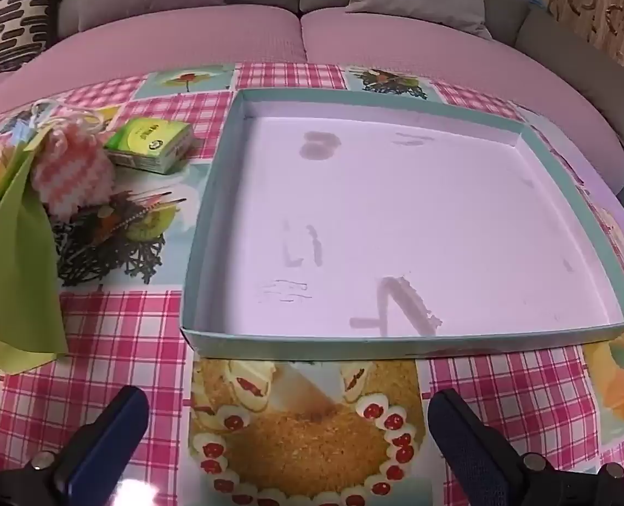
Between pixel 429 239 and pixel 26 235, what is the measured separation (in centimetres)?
23.9

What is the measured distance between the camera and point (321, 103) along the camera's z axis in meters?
0.287

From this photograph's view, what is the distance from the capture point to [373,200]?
0.751 ft

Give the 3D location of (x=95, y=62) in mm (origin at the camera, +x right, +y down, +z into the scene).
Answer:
(-384, -369, 454)

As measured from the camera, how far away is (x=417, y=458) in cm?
13.2

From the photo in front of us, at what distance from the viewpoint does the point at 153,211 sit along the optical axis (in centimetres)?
21.4

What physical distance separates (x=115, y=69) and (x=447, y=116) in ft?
1.616

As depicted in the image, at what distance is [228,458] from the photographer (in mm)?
127

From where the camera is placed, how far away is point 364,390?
153mm

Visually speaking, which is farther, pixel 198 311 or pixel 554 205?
pixel 554 205

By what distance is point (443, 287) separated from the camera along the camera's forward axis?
188 millimetres

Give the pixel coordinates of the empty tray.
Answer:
[411,338]

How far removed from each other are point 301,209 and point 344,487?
0.540 ft

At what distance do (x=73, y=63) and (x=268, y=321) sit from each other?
0.683m

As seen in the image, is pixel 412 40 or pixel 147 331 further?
pixel 412 40

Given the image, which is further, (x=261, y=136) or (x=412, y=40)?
(x=412, y=40)

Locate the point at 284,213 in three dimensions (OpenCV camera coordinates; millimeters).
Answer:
(-18, -26, 216)

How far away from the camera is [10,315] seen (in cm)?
11.4
